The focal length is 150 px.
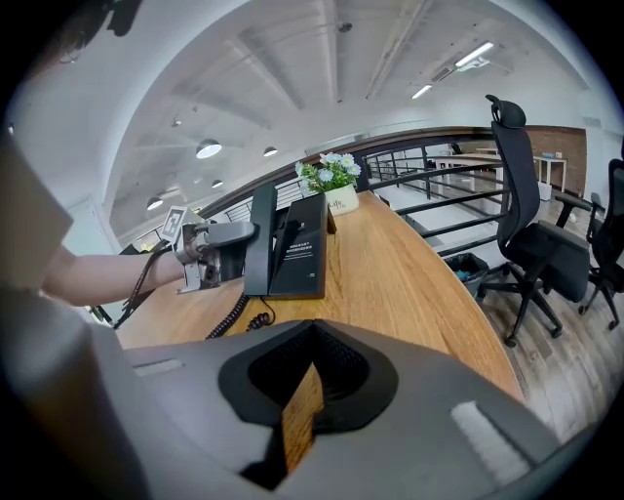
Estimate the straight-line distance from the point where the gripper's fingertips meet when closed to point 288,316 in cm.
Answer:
7.9

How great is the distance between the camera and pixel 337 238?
0.308 m

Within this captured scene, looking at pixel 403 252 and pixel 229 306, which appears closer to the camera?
pixel 403 252

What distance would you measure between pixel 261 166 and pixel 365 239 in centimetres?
619.9

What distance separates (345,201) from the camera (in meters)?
0.418

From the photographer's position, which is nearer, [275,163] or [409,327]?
[409,327]

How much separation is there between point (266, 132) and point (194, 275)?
5.628 m

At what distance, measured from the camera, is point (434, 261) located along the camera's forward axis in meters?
0.162

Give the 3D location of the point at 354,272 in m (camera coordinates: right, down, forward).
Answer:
(0.056, 0.035, 0.202)

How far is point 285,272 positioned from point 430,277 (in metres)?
0.183

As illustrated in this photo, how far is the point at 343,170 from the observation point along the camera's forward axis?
36.4 cm

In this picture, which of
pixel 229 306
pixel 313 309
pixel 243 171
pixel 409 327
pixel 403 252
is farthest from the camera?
pixel 243 171

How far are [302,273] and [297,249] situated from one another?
0.042 meters

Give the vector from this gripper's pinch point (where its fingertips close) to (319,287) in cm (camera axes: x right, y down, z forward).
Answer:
(1.2, -0.7, 6.3)

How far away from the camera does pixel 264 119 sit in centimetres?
363.9

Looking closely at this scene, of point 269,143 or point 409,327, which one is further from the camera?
point 269,143

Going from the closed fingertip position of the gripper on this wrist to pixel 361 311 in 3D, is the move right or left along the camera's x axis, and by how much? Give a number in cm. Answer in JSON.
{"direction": "right", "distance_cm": 5.7}

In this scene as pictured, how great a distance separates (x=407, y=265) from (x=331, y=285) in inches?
4.18

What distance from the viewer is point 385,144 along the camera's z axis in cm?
56.0

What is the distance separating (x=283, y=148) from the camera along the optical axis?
15.401ft

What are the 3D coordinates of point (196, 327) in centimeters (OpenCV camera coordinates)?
(-20.8, 13.9, 20.0)

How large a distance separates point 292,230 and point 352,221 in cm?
18.5

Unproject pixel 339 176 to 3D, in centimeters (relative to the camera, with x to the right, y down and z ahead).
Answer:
(6.7, -19.3, 36.9)

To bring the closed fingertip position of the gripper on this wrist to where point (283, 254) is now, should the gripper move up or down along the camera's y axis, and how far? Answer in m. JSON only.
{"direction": "up", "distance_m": 0.044}

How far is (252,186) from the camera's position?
74.6cm

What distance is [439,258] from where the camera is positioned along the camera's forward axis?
0.162 metres

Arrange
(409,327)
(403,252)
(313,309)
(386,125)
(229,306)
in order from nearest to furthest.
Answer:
(409,327)
(313,309)
(403,252)
(229,306)
(386,125)
